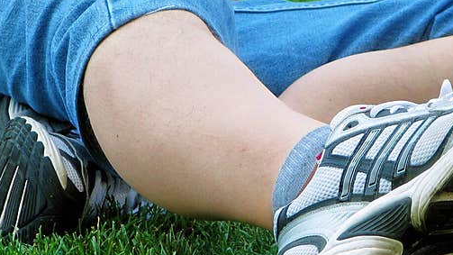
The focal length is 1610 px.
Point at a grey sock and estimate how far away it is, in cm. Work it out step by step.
Location: (298, 167)
Opposite edges: (273, 210), (324, 125)
Apparent size = √((324 - 273)² + (210 - 125)²) = 99 px
Physical size ≈ 7.0 cm
Distance = focal length × physical size / apparent size = 1610 × 7.0 / 99 = 113.8 cm
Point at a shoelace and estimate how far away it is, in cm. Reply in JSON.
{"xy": [403, 104], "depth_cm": 119.3}
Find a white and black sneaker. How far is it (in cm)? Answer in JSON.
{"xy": [452, 182], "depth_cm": 107.5}
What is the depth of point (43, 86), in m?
1.28
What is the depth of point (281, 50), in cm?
152.0
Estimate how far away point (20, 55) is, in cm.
125.5
